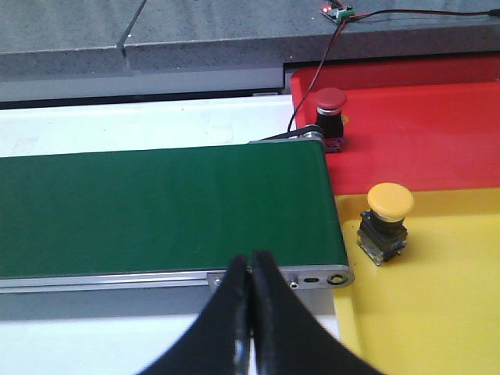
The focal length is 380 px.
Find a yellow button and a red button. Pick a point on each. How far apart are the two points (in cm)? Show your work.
Yellow button: pixel (389, 198), depth ≈ 32.6 cm
Red button: pixel (330, 98), depth ≈ 43.9 cm
Difference across the image ≈ 11.2 cm
Depth difference = 43.9 − 32.6 = 11.3 cm
Total distance = √(difference across the image² + depth difference²) = √(11.2² + 11.3²) = 15.9 cm
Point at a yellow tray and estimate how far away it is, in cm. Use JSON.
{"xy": [420, 312], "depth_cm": 33.2}
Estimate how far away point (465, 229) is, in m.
0.388
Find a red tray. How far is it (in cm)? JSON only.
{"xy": [423, 128], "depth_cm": 50.5}
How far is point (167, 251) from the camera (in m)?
0.317
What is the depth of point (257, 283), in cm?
9.2
